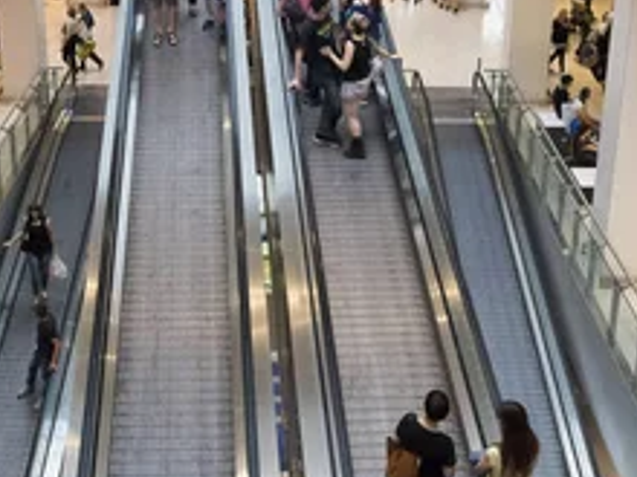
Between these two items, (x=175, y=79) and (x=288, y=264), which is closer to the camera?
(x=288, y=264)

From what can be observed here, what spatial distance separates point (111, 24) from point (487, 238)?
12238mm

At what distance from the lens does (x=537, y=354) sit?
12.6m

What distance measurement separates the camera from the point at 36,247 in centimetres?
1234

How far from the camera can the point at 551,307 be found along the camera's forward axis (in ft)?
42.8

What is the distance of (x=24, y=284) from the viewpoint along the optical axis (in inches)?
569

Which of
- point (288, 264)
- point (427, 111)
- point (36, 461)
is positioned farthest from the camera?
point (427, 111)

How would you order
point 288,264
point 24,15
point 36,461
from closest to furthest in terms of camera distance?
1. point 288,264
2. point 36,461
3. point 24,15

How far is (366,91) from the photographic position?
1076 centimetres

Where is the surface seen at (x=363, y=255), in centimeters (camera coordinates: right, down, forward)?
(35, 13, 976)

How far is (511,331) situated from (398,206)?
3.42 meters

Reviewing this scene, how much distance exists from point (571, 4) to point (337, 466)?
1801cm

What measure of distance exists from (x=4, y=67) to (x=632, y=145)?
11.3 m

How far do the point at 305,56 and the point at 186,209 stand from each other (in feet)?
5.67

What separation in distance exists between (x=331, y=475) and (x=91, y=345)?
7.77 feet

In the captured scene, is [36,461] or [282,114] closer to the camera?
[282,114]

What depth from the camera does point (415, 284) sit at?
950 centimetres

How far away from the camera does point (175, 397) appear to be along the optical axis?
8248 millimetres

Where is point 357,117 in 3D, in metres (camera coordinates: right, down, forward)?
(0.34, -1.07, 10.78)

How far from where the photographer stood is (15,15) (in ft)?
65.8

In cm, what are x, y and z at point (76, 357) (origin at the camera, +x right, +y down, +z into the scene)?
(-160, 78, 808)

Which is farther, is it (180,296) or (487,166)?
(487,166)

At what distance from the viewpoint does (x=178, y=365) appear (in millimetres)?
8532
